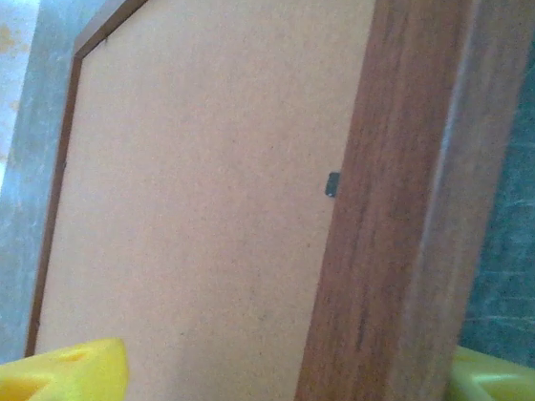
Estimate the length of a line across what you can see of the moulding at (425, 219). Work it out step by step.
True size ≈ 2.5 cm
Edge pixels: (335, 200), (482, 231)
Apparent size = √((482 − 335)² + (231 − 200)²) = 150 px
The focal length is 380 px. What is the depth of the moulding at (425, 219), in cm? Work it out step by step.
Distance from the camera = focal length × true size ÷ apparent size = 380 × 2.5 ÷ 150 = 6.3 cm
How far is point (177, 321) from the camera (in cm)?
14.5
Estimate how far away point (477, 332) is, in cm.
10.8
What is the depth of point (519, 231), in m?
0.10
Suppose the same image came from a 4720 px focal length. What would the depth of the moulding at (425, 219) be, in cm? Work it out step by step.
Distance from the camera = focal length × true size ÷ apparent size = 4720 × 2.5 ÷ 150 = 78.7 cm
